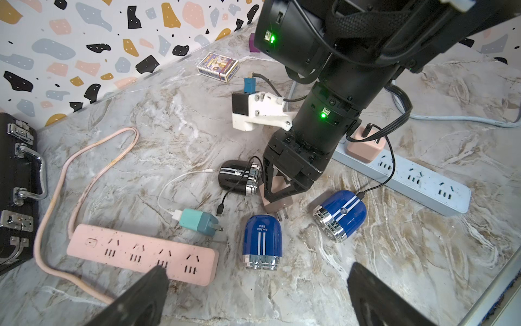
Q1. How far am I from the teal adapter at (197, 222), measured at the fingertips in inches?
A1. 7.4

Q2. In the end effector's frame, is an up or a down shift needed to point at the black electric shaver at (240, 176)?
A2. down

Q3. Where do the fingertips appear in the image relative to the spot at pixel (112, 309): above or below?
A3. above

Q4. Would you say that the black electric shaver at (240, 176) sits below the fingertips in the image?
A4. no

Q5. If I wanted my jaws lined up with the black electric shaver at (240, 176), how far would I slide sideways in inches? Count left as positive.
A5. +1.1

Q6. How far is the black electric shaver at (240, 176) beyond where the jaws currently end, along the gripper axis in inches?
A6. 7.8

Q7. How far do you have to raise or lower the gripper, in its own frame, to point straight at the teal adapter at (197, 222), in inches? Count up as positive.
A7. -3.7

